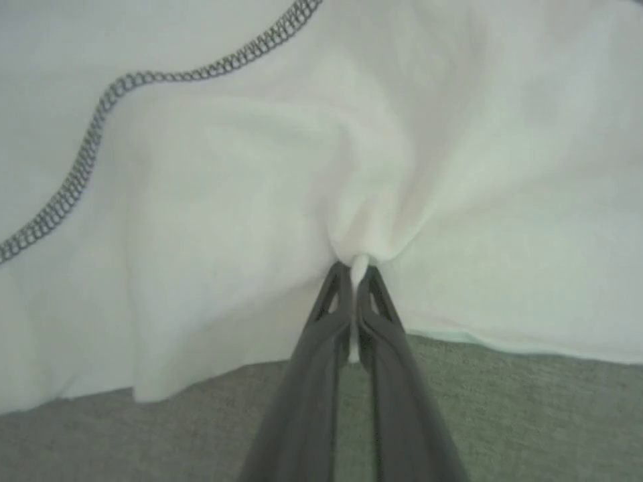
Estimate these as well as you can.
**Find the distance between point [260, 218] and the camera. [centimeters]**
Around 10.0 cm

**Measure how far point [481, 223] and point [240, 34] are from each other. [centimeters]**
Around 9.5 cm

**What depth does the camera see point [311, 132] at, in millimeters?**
Around 98 mm

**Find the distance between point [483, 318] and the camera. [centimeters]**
Around 9.5 cm

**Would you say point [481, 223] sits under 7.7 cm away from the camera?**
No

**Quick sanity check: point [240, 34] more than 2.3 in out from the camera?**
Yes

